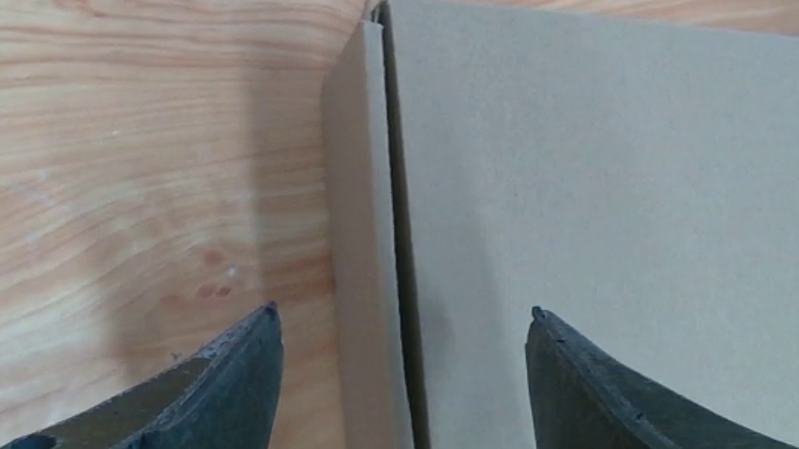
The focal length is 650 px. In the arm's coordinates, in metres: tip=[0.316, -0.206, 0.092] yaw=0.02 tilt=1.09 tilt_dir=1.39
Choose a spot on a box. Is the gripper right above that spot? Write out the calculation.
Box: pixel (694, 186)
Going straight down, the gripper lands at: (365, 326)
Offset right in the picture ≈ 0.107 m
Offset up in the picture ≈ 0.048 m
Picture right, in the arm's axes = (cos(yaw), sin(yaw)) = (cos(0.02), sin(0.02)) = (1.000, 0.020)
Picture up, in the arm's axes = (-sin(yaw), cos(yaw)) = (-0.020, 1.000)
Move = offset right × picture right + offset up × picture up = 0.107 × (1.000, 0.020) + 0.048 × (-0.020, 1.000) = (0.106, 0.050) m
Target = tip + move = (0.316, -0.206) + (0.106, 0.050) = (0.422, -0.156) m
Distance to move = √(0.106² + 0.050²) = 0.117 m
Lined up (within 0.02 m)? 0.117 ≥ 0.02, so no
